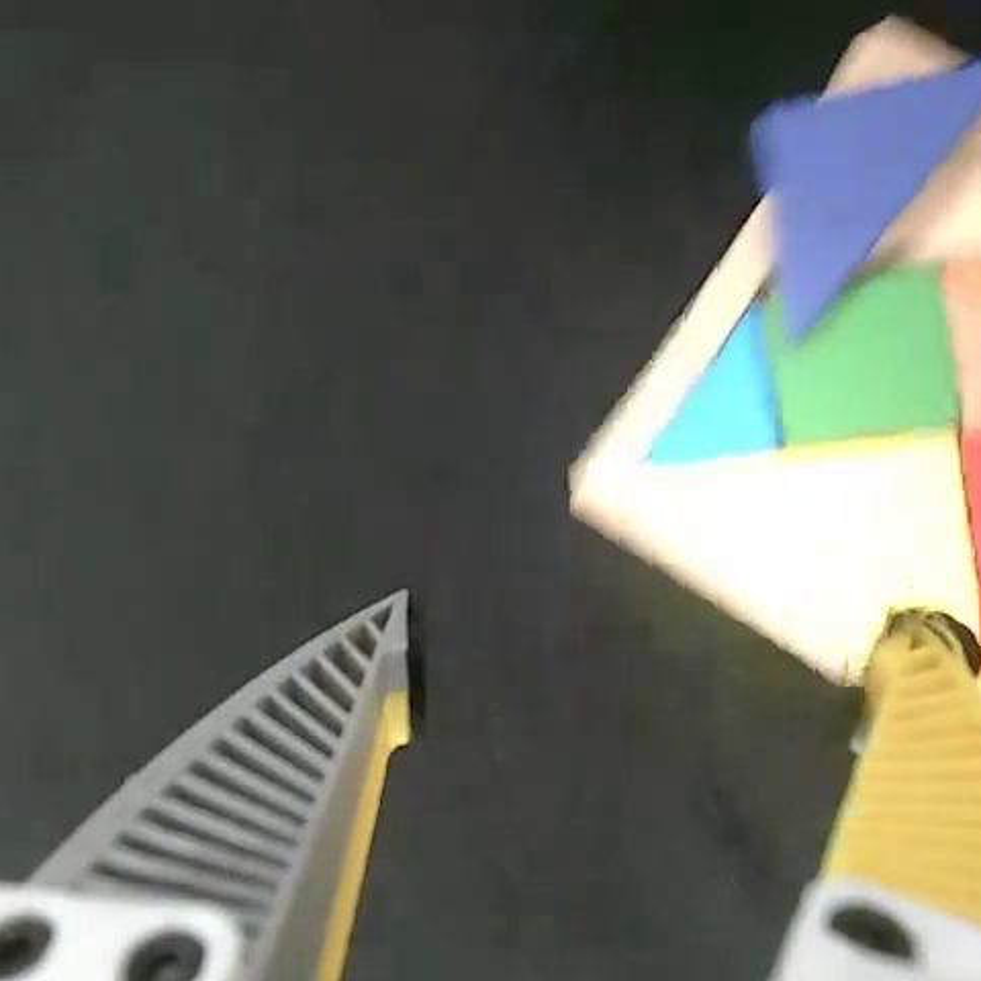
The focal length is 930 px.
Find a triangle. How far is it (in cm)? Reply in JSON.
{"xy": [845, 162], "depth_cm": 18.9}
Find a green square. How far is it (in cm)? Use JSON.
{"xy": [871, 368], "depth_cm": 19.8}
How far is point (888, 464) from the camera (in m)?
0.202
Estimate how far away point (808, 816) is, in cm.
22.7
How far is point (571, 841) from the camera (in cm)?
24.4
